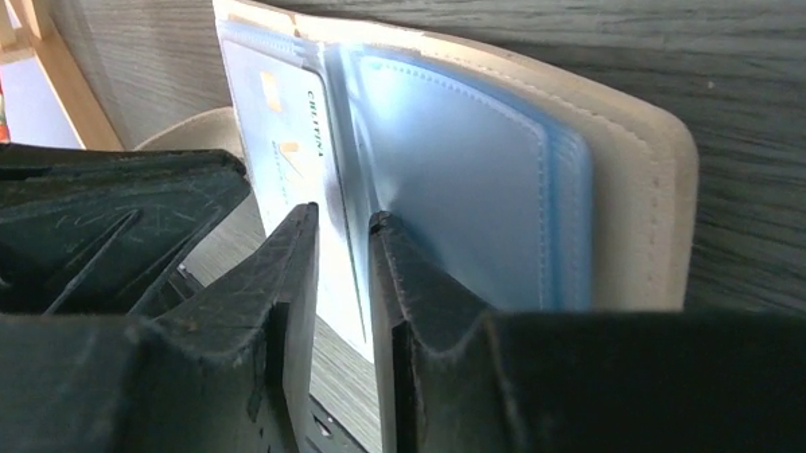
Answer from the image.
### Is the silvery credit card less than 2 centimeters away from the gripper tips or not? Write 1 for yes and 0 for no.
0

